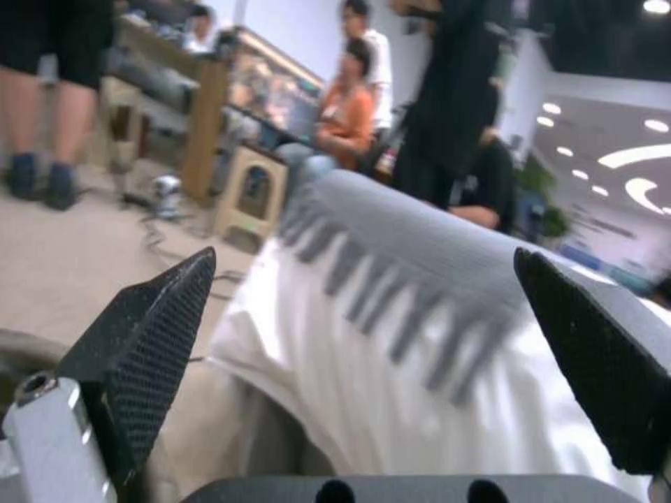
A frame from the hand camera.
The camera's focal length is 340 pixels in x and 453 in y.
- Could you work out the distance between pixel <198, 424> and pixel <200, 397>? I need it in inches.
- 1.7 in
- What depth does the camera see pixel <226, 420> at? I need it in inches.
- 23.4 in
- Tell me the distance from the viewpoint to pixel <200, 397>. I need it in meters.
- 0.596 m
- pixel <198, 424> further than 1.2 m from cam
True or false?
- False
